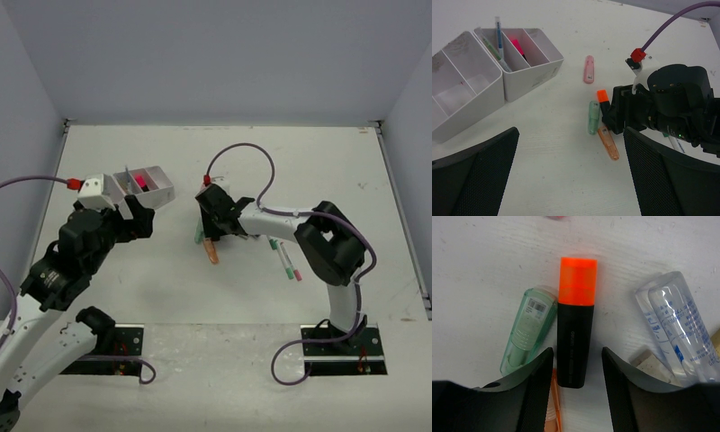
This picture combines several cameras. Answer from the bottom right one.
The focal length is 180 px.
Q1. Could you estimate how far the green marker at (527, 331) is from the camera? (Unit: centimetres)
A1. The camera is 13.9 centimeters from the green marker at (527, 331).

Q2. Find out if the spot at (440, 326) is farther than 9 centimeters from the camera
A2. yes

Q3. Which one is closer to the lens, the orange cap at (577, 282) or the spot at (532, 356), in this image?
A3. The orange cap at (577, 282), I think.

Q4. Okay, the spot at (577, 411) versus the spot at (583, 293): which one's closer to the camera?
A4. I'd say the spot at (583, 293).

